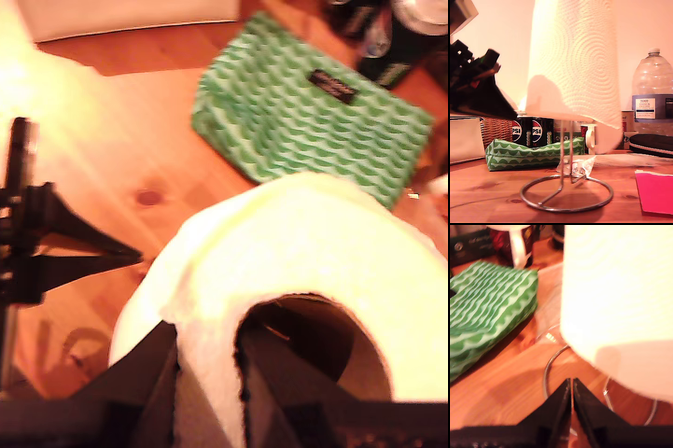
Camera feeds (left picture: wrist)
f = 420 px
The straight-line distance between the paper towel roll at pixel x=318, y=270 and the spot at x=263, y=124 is 0.34 metres.
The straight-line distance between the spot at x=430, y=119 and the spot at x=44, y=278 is 0.40 metres.
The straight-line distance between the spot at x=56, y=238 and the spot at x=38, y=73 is 0.26 metres.
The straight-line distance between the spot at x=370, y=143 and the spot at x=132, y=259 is 0.27 metres.
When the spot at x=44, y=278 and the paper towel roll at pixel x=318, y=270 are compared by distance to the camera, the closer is the paper towel roll at pixel x=318, y=270.
